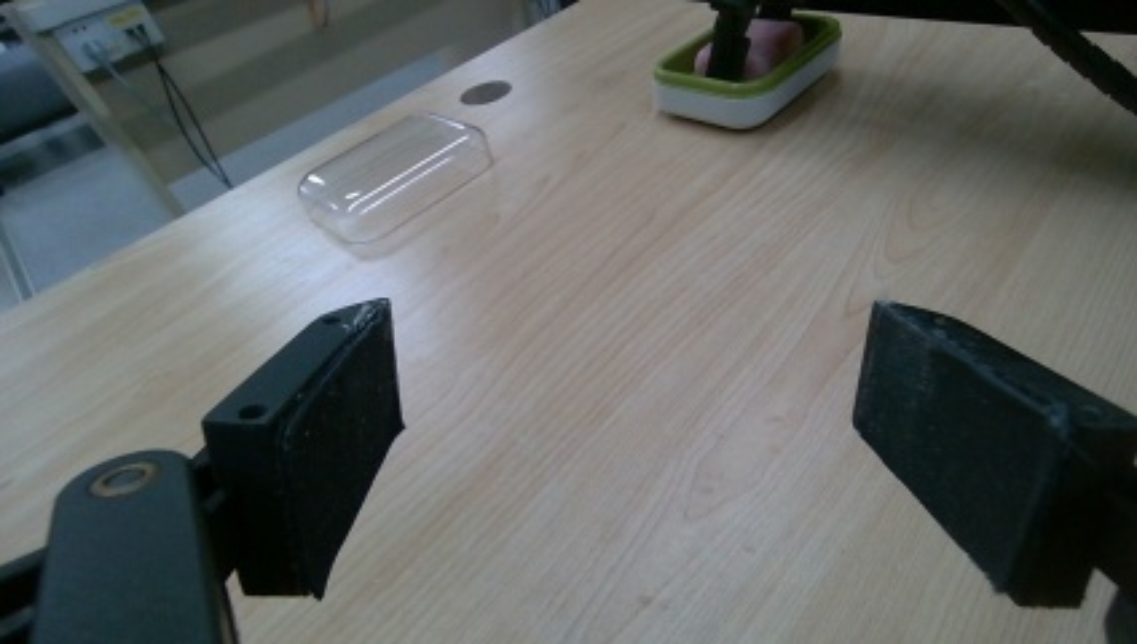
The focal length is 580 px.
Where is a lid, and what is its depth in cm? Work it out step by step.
Position in the image: (395, 173)
Edges: (317, 220), (475, 129)
Apparent span = sqrt((475 - 317)^2 + (220 - 129)^2) = 182 px
Actual span ≈ 13.8 cm
Distance from the camera = focal length * actual span / apparent span = 580 * 13.8 / 182 = 44.0 cm
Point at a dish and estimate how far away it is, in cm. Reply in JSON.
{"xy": [749, 84], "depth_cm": 38.0}
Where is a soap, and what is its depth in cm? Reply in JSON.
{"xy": [760, 41], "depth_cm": 40.2}
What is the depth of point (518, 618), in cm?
20.7
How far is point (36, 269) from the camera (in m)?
1.919
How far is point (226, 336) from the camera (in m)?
0.359
